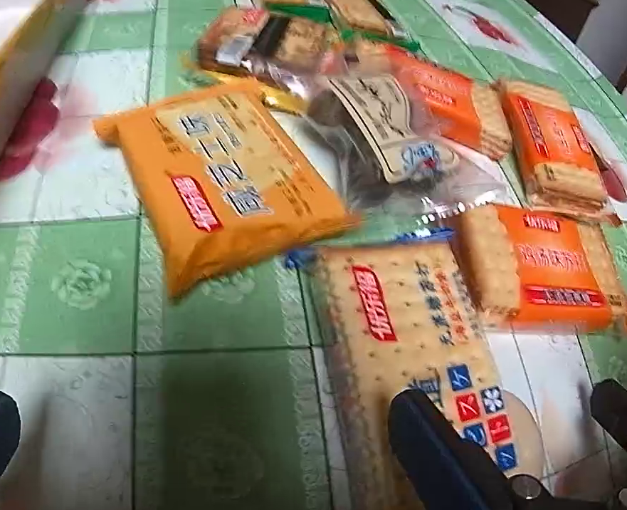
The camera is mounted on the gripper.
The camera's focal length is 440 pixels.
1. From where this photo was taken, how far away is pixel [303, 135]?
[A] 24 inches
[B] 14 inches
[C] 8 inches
[C] 8 inches
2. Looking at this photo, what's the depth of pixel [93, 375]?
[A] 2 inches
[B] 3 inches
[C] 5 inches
[C] 5 inches
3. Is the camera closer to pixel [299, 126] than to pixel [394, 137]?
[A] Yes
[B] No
[B] No
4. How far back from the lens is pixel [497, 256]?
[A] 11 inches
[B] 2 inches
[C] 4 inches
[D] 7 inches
[D] 7 inches
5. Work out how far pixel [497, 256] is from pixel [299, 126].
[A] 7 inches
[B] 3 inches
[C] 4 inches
[C] 4 inches
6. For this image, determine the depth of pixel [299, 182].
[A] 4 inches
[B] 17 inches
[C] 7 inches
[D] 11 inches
[C] 7 inches
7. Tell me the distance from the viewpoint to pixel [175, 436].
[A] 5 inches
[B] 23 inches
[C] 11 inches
[A] 5 inches
